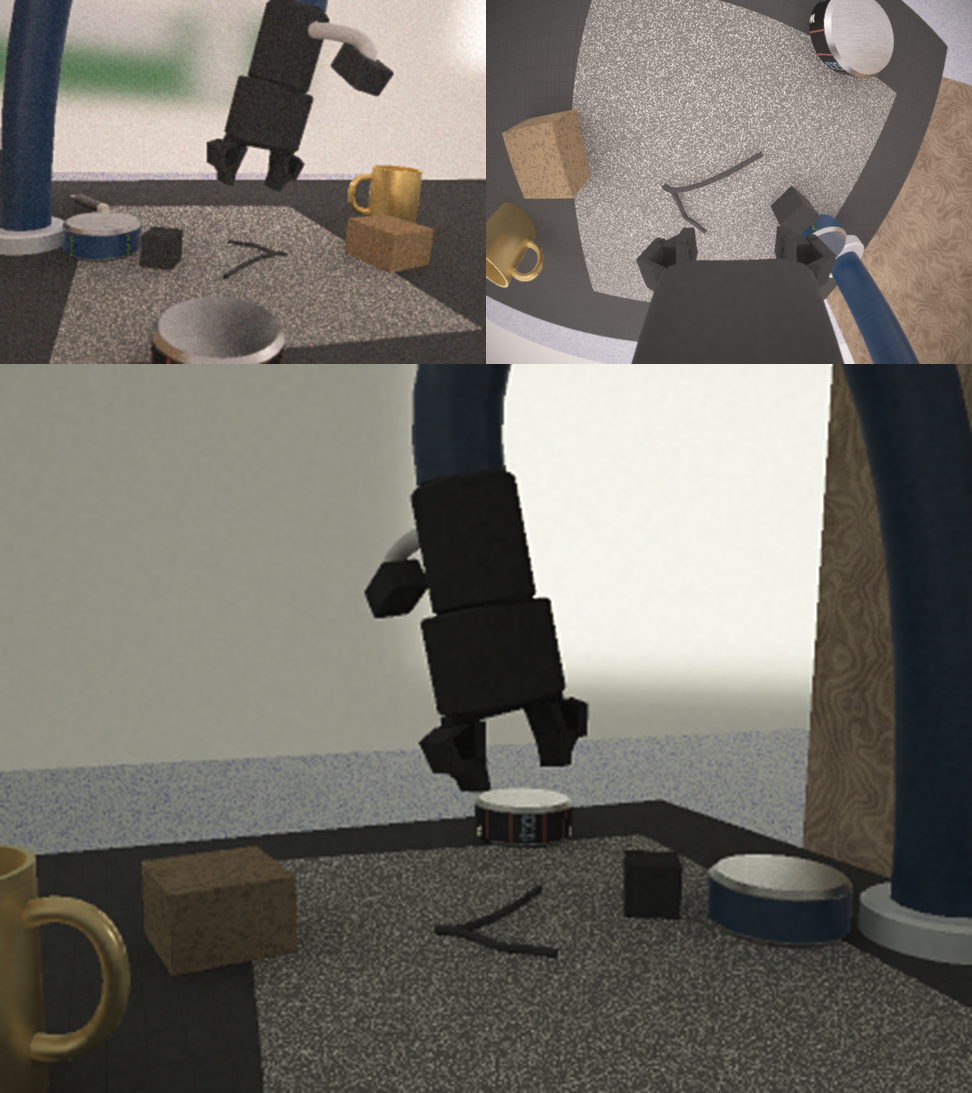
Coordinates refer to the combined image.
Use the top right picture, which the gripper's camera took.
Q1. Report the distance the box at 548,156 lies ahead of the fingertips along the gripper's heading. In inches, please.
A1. 0.5 inches.

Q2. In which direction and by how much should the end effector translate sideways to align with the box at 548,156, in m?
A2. Left 0.157 metres.

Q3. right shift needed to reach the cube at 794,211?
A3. Yes.

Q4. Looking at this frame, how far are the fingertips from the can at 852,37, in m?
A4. 0.191 metres.

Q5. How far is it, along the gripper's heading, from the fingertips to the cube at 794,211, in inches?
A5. 2.7 inches.

